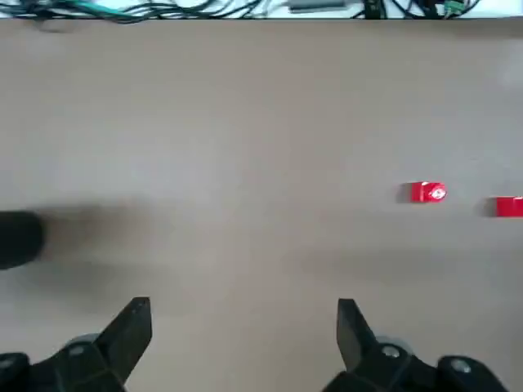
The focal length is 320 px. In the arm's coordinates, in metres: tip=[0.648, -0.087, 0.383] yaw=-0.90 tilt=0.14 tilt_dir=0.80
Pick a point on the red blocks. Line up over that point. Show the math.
Red blocks: at (428, 192)
Spot straight below the gripper: (266, 233)
Error right in the image ≈ 0.255 m
Error up in the image ≈ 0.068 m
Image right, in the arm's axes = (cos(yaw), sin(yaw)) = (cos(-0.90), sin(-0.90)) = (0.622, -0.783)
Image up, in the arm's axes = (-sin(yaw), cos(yaw)) = (0.783, 0.622)
Move = error right × image right + error up × image up = 0.255 × (0.622, -0.783) + 0.068 × (0.783, 0.622) = (0.212, -0.157) m
Goal = tip + move = (0.648, -0.087) + (0.212, -0.157) = (0.860, -0.244) m
Distance to move = √(0.212² + (-0.157)²) = 0.264 m
Lined up to begin with (within 0.02 m)? 0.264 ≥ 0.02, so no
